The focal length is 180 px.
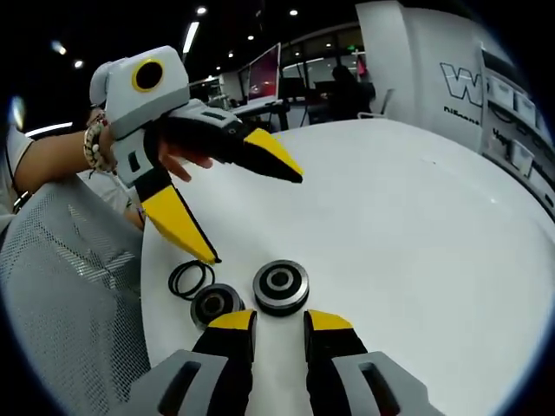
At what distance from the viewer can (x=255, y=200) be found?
0.257 m

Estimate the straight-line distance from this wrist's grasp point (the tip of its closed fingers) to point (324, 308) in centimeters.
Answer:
3.1

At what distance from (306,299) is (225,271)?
8.2cm

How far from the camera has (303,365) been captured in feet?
0.311

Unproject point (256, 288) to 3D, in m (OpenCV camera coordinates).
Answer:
(-0.018, 0.050, 0.130)

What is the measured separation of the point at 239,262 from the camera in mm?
174

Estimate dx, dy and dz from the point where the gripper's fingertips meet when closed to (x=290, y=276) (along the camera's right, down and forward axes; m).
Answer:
(0.003, -0.020, 0.006)

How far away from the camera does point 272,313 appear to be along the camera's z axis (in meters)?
0.129

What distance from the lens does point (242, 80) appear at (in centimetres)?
367.1

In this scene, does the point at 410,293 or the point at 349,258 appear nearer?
the point at 410,293

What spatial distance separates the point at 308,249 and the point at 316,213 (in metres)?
0.057

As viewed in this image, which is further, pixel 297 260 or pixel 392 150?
pixel 392 150

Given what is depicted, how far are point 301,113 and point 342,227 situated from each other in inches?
77.97

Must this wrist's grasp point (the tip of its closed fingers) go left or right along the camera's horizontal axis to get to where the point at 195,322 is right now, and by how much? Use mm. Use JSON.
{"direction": "left", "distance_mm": 65}

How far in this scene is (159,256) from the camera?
191 millimetres

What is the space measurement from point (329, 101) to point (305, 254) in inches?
84.64

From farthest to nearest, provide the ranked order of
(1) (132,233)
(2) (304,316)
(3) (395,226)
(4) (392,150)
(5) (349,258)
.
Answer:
(4) (392,150)
(1) (132,233)
(3) (395,226)
(5) (349,258)
(2) (304,316)

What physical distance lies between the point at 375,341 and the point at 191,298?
15.8 cm

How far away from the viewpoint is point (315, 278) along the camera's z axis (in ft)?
0.492

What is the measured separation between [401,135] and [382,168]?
1.319 ft

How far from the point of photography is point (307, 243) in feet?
0.600

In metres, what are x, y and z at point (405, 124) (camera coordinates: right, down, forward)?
(0.699, -0.541, 0.742)

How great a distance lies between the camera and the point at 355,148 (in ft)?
1.306

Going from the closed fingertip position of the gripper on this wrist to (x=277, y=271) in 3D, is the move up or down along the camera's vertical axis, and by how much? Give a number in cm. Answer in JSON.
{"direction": "up", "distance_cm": 2.3}

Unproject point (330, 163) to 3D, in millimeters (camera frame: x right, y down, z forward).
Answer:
(98, -111, 332)

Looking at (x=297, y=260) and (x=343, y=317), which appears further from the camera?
(x=297, y=260)

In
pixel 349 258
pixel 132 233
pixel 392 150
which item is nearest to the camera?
pixel 349 258
